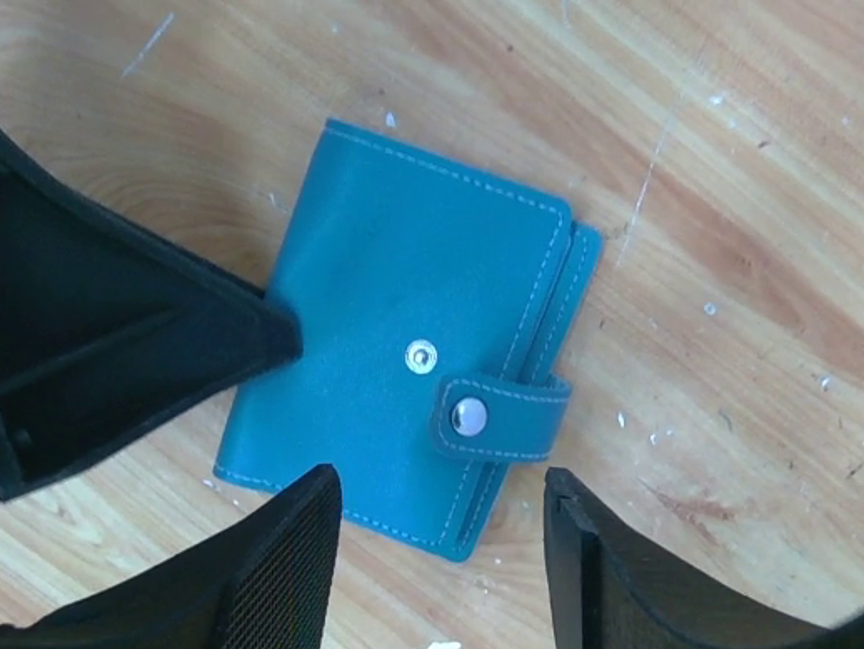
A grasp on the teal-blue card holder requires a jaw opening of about 8.6 centimeters.
